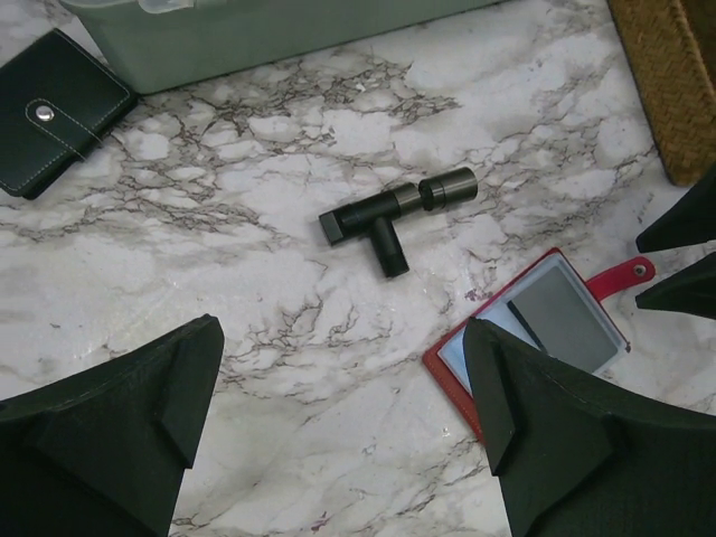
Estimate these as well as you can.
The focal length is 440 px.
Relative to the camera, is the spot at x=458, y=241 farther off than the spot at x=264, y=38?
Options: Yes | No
Yes
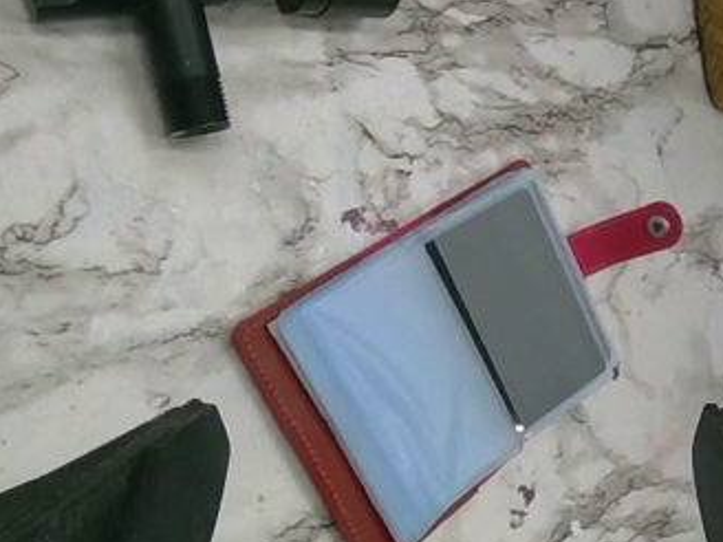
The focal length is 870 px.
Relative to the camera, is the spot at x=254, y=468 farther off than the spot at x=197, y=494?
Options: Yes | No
Yes
